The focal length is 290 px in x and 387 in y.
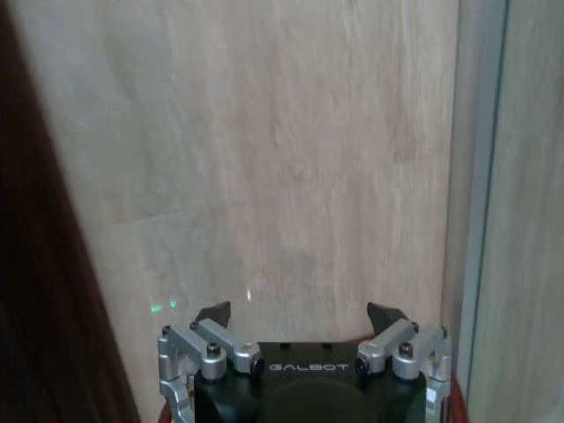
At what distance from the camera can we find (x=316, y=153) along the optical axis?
336mm

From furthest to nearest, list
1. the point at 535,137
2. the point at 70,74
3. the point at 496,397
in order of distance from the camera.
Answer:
the point at 496,397, the point at 535,137, the point at 70,74

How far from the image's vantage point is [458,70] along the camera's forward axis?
328 millimetres

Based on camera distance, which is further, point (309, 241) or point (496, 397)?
point (496, 397)

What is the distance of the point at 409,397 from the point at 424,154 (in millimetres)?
292

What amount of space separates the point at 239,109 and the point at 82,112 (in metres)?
0.158

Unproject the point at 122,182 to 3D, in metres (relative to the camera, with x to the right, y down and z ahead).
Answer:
(-0.179, -0.029, 0.312)

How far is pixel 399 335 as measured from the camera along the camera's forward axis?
142 mm

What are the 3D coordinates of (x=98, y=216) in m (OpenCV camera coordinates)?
(-0.209, -0.001, 0.318)

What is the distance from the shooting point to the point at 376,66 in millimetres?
322

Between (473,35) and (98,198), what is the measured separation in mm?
430

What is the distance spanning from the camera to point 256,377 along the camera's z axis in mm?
126

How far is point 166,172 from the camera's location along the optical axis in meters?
0.316

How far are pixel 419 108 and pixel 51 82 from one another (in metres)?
0.396

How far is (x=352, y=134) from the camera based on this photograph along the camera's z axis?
33.7cm

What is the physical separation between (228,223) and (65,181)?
7.00 inches

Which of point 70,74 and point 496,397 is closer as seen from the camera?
point 70,74

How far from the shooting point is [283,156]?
0.331 meters

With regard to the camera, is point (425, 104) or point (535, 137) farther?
point (535, 137)

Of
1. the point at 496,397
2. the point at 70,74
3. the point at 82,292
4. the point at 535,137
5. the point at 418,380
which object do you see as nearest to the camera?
the point at 418,380

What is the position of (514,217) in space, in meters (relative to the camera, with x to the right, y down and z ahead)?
(0.357, -0.001, 0.443)

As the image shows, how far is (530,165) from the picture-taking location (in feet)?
1.404

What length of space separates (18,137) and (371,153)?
1.248 ft
